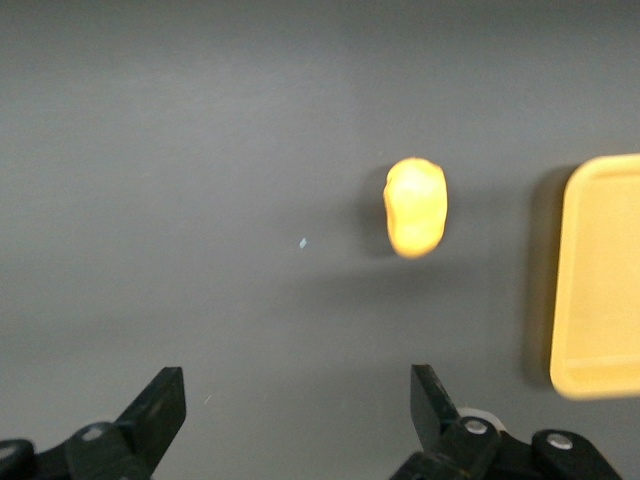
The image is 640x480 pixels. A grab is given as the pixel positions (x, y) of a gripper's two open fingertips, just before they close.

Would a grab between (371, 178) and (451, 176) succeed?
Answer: Yes

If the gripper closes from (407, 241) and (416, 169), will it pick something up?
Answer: No

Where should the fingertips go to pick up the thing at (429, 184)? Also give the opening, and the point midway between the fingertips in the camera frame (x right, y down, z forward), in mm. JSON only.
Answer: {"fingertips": [[372, 210], [451, 202]], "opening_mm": 78, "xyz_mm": [87, -37, 381]}

